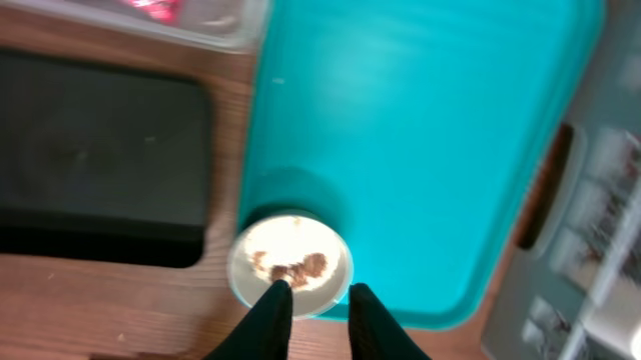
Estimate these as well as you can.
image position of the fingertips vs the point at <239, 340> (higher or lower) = higher
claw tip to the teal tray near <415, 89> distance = 27.9 centimeters
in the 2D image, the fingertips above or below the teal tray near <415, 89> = below
